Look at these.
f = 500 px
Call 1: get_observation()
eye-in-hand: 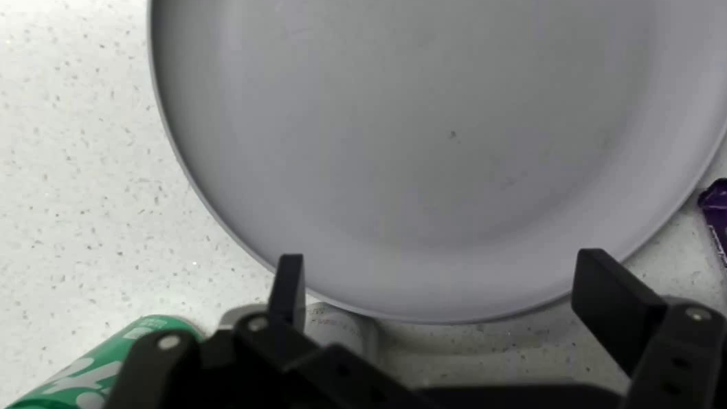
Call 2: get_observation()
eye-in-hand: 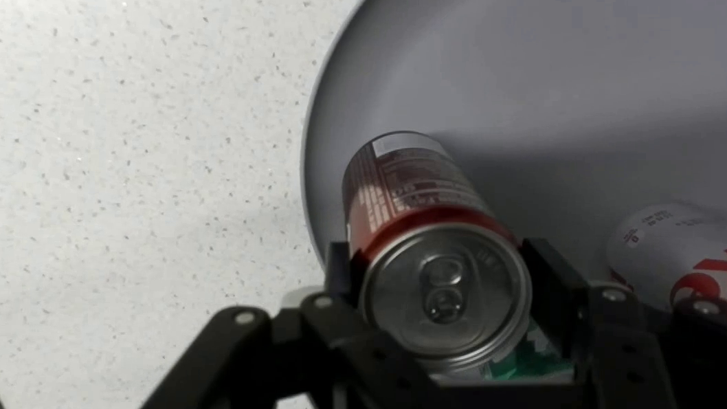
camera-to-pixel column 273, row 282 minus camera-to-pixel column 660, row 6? around 47 mm
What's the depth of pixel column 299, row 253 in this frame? around 286 mm
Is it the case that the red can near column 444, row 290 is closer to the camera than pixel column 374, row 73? yes
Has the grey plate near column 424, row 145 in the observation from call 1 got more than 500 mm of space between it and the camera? no
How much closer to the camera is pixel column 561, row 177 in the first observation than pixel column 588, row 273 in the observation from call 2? 42 mm
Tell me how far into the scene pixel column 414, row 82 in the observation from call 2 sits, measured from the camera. around 254 mm
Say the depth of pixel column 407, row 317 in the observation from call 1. around 243 mm
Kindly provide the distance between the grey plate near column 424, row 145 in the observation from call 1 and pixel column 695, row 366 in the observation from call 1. around 165 mm
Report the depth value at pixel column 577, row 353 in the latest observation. around 132 mm
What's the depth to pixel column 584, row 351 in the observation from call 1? around 257 mm
